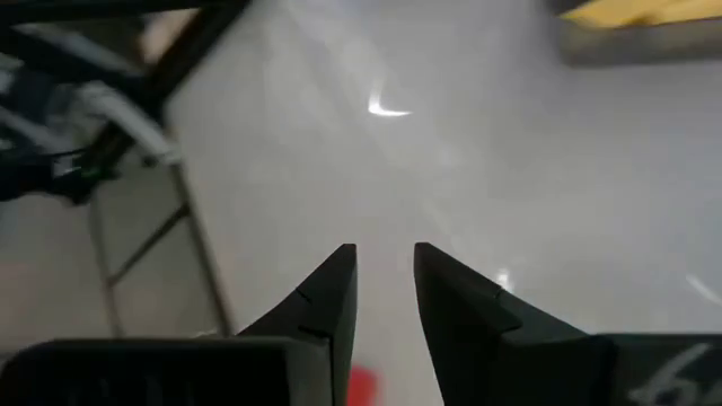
Operator: Let me know the depth of the surface at column 464, row 257.
Robot: 313 mm.
Operator: Estimate depth: the surface at column 482, row 50.
Robot: 336 mm.
Operator: How far apart, point to point, are the surface at column 117, row 129 and the surface at column 710, row 125?
Robot: 778 mm.
Operator: The surface at column 597, row 197 — depth?
Robot: 271 mm.
